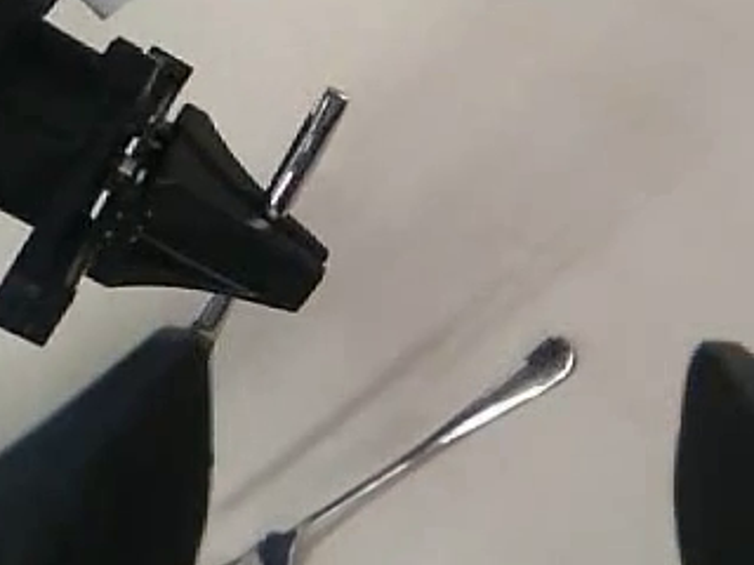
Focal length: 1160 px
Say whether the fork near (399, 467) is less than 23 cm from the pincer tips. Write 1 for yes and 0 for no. 0
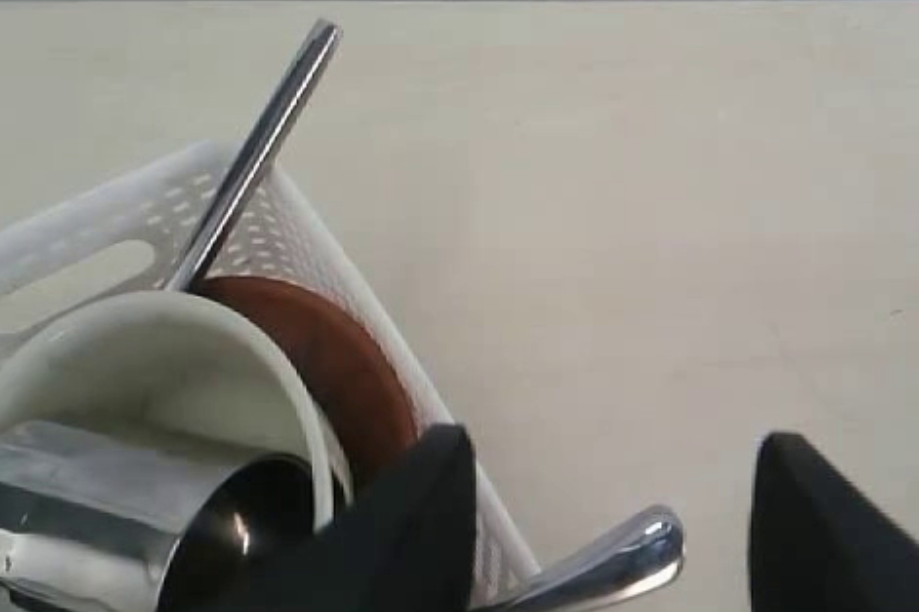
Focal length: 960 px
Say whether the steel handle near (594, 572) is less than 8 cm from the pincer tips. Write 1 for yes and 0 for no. 0
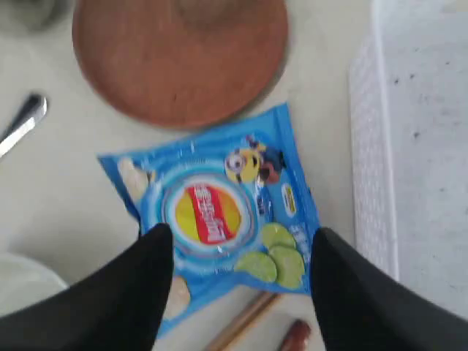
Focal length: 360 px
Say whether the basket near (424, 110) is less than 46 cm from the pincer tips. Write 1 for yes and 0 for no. 1
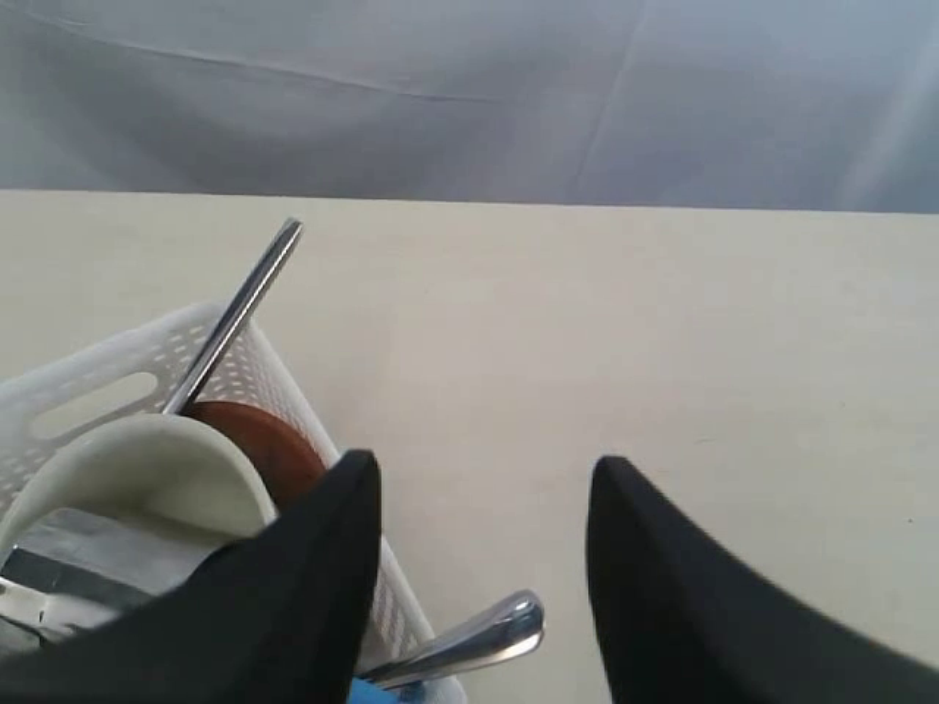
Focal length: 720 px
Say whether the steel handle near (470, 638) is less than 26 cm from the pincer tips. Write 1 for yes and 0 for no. 1
